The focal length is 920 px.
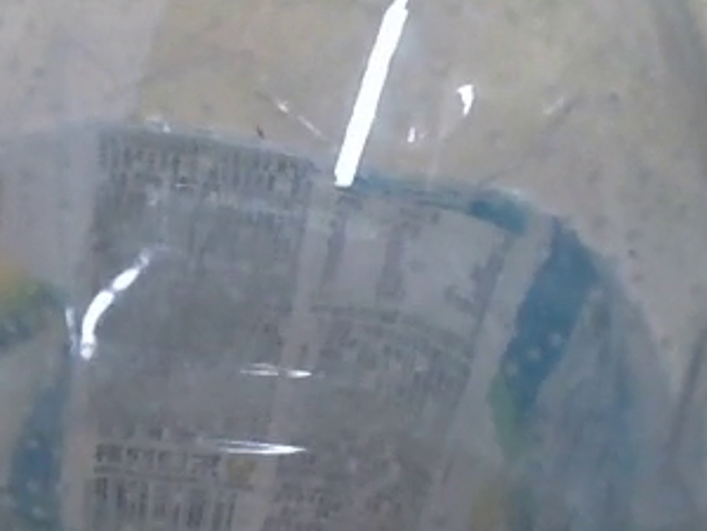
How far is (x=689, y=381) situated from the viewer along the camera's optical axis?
0.259 metres

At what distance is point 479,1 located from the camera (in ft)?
1.021

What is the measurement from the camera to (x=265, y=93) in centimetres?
29.1

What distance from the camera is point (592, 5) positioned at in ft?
1.018

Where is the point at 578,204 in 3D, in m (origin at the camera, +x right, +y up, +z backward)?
(0.064, 0.017, -0.277)

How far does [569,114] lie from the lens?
29.1cm

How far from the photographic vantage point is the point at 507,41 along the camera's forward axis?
304 millimetres

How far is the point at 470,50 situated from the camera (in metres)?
0.302

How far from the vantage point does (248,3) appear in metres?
0.311

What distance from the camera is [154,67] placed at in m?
0.297

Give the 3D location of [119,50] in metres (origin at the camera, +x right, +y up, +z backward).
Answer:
(-0.076, 0.069, -0.301)

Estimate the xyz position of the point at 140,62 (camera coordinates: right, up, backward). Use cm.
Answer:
(-6.9, 6.4, -29.8)
